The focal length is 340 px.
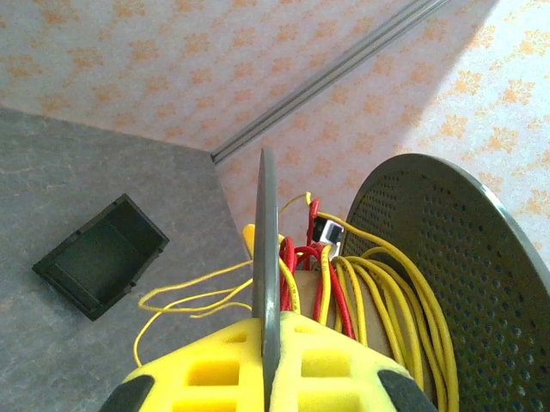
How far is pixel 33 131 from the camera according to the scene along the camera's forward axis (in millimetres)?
605

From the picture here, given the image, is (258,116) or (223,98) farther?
(258,116)

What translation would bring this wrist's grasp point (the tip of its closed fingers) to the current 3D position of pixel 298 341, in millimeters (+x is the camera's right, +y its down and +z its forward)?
(5, -5, -19)

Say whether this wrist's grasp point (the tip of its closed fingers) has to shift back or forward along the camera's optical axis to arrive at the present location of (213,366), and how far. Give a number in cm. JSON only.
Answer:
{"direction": "back", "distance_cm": 2.2}

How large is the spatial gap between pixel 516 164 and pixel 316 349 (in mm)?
769

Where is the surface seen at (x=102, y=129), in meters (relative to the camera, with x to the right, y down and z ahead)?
(-0.367, -0.170, 0.733)

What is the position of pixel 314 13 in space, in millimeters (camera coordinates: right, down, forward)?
(87, -383, 663)

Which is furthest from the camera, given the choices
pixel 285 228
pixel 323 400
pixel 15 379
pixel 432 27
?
pixel 285 228

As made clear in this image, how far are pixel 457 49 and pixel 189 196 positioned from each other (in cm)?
69.8

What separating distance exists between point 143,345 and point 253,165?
58.0 cm

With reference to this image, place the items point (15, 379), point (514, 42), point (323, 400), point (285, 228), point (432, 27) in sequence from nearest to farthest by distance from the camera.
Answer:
point (323, 400)
point (15, 379)
point (514, 42)
point (432, 27)
point (285, 228)

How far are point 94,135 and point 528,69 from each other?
88.2 cm

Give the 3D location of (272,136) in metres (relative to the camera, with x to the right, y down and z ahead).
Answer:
(0.006, -0.203, 0.969)

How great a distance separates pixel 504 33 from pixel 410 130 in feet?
0.814

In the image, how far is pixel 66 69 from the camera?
568 mm

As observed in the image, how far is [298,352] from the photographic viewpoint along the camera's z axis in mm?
70

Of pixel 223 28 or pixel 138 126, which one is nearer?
pixel 223 28

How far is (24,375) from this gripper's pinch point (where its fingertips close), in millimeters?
517

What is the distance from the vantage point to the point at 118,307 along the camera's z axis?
585 mm

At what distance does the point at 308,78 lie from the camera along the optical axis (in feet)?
2.849

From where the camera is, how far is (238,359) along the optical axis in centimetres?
6.9

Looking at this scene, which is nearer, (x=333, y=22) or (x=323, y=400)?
(x=323, y=400)

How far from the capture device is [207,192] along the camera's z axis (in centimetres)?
92.8

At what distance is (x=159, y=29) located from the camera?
1.863ft

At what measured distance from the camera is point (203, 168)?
0.956m

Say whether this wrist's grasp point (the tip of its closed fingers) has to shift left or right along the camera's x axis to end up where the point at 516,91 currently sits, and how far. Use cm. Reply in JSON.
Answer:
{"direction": "right", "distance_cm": 48.5}

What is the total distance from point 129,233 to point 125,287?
0.146m
